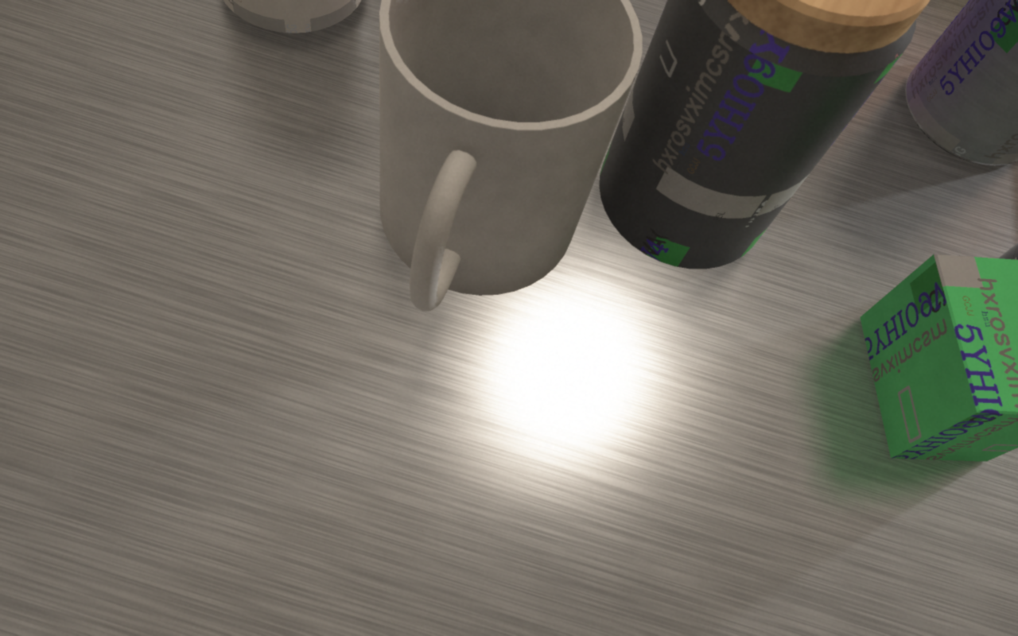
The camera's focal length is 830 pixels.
Prompt: The box at pixel (948, 359) vs the mug at pixel (499, 157), which is nearer the lens?
Response: Closer: the mug

Prompt: From this vantage point, how far off is the spot at pixel (669, 475)?
Response: Estimated at 0.333 m.

Prompt: Distance of the spot at pixel (646, 393) from the lens?
Response: That's 0.348 m.

